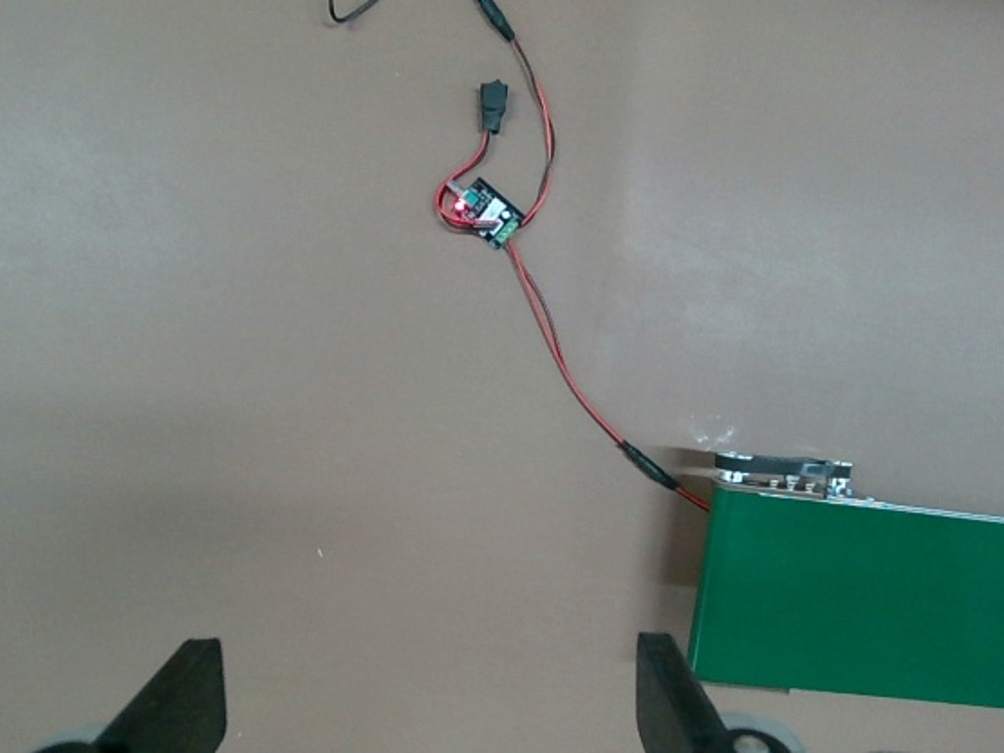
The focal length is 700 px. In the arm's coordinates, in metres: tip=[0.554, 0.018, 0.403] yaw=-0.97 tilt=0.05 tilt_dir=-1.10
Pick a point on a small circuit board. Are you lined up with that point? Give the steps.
Small circuit board: pixel (486, 208)
Where the gripper would land: (443, 416)
Error right in the picture ≈ 0.039 m
Error up in the picture ≈ 0.166 m
Picture right, in the arm's axes = (cos(yaw), sin(yaw)) = (cos(-0.97), sin(-0.97)) = (0.565, -0.825)
Picture up, in the arm's axes = (-sin(yaw), cos(yaw)) = (0.825, 0.565)
Move = error right × picture right + error up × picture up = 0.039 × (0.565, -0.825) + 0.166 × (0.825, 0.565) = (0.159, 0.062) m
Target = tip + move = (0.554, 0.018) + (0.159, 0.062) = (0.713, 0.080) m
Distance to move = √(0.159² + 0.062²) = 0.171 m
Lined up (within 0.02 m)? 0.171 ≥ 0.02, so no
